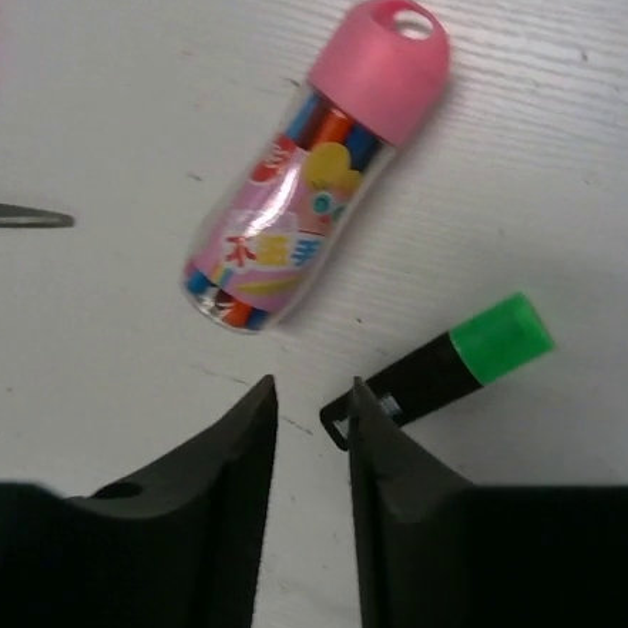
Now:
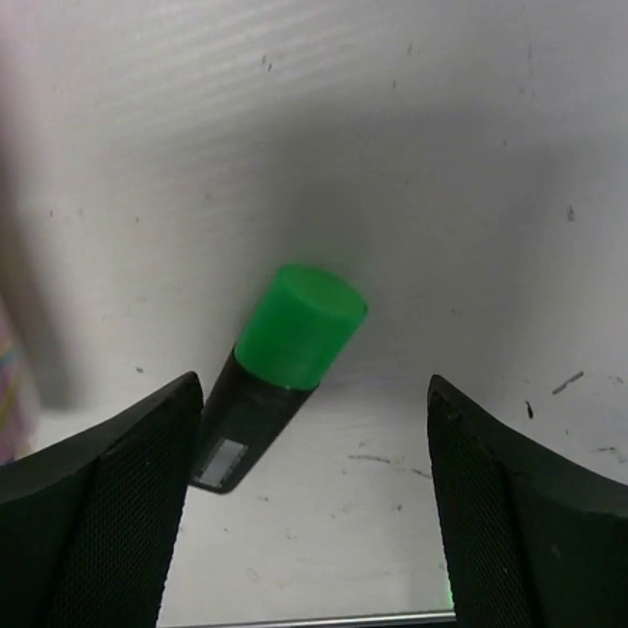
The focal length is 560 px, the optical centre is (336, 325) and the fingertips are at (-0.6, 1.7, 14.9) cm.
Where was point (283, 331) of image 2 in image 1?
[500, 324]
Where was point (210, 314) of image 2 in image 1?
[441, 302]
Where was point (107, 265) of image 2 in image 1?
[405, 239]
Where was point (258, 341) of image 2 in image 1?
[474, 323]
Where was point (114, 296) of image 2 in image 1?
[390, 261]
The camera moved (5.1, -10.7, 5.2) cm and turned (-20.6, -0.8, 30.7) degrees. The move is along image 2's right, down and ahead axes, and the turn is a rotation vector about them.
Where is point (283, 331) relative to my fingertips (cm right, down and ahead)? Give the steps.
Same point in image 1: (500, 324)
Lens distortion: small
Corrected for the turn = (500, 324) rotated by (20.6, 0.8, -30.7) degrees = (442, 25)
Shift in y = 25 − 331 = -306 px
Pixels from centre = 25 − 325 = -300 px
Depth = (focal length × move down − pixels from centre × move ahead) / shift = (560 × (-10.7) − (-300) × 5.2) / (-306) = (-5992 − (-1560)) / (-306) = -4432 / (-306) = 14.5 cm
Right of the camera = (x − centre x) × depth / focal length = (283 − 336) × 14.5 / 560 = -1.4 cm
Down from the camera = (y − centre y) × depth / focal length = (331 − 325) × 14.5 / 560 = 0.2 cm
Offset = (right, down, depth) − fingertips = (-1.4, 0.2, 14.5) − (-0.6, 1.7, 14.9) = (-0.8, -1.5, -0.4) cm
Between the fingers? maybe
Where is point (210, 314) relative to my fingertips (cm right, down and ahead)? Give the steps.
Same point in image 1: (441, 302)
Lens distortion: small
Corrected for the turn = (441, 302) rotated by (20.6, 0.8, -30.7) degrees = (374, 37)
Shift in y = 37 − 314 = -277 px
Pixels from centre = 37 − 325 = -288 px
Depth = (focal length × move down − pixels from centre × move ahead) / shift = (560 × (-10.7) − (-288) × 5.2) / (-277) = (-5992 − (-1497.6)) / (-277) = -4494.4 / (-277) = 16.2 cm
Right of the camera = (x − centre x) × depth / focal length = (210 − 336) × 16.2 / 560 = -3.6 cm
Down from the camera = (y − centre y) × depth / focal length = (314 − 325) × 16.2 / 560 = -0.3 cm
Offset = (right, down, depth) − fingertips = (-3.6, -0.3, 16.2) − (-0.6, 1.7, 14.9) = (-3.0, -2.0, 1.3) cm
Between the fingers? no
